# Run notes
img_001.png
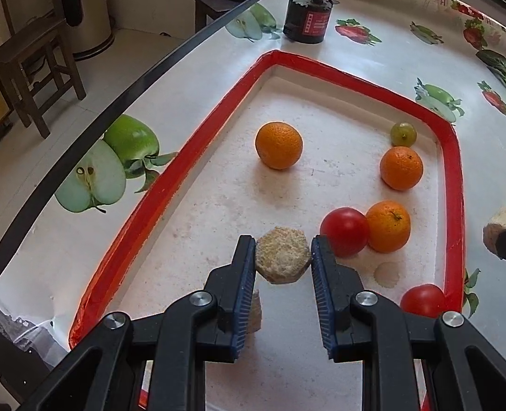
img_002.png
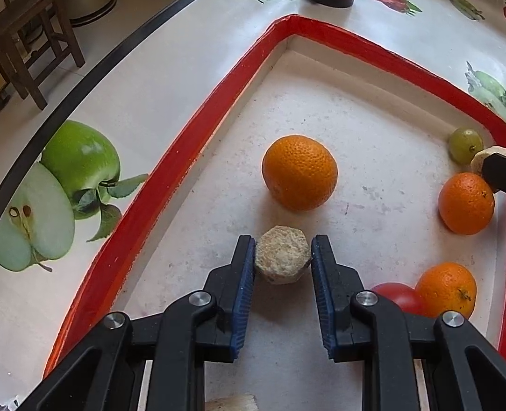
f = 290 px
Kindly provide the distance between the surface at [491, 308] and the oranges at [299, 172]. 151 mm
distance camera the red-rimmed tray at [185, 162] 130 mm
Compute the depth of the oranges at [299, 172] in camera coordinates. 119 mm
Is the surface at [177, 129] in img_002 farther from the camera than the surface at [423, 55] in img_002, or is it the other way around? The surface at [423, 55] in img_002
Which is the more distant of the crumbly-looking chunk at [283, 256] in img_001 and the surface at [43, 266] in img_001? The surface at [43, 266] in img_001
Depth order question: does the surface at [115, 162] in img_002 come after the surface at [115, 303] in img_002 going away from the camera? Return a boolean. True
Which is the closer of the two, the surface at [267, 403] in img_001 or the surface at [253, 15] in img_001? The surface at [267, 403] in img_001
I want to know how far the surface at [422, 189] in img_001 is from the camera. 220 mm
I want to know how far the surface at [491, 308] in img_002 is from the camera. 125 mm
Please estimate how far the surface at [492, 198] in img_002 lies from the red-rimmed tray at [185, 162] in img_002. 165 mm
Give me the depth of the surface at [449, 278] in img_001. 164 mm
